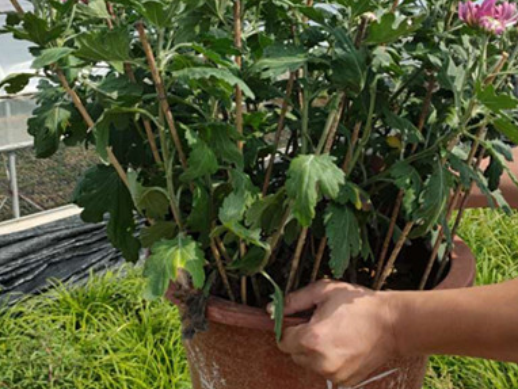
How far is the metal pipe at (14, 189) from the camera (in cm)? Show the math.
Opposite edges: (10, 152), (16, 219)
Physical span ≈ 29.4 cm
Span in the image = √((16 - 10)² + (219 - 152)²) = 67 px
Focal length ≈ 740 px
Depth = focal length × physical span / span in the image = 740 × 29.4 / 67 = 324.7 cm
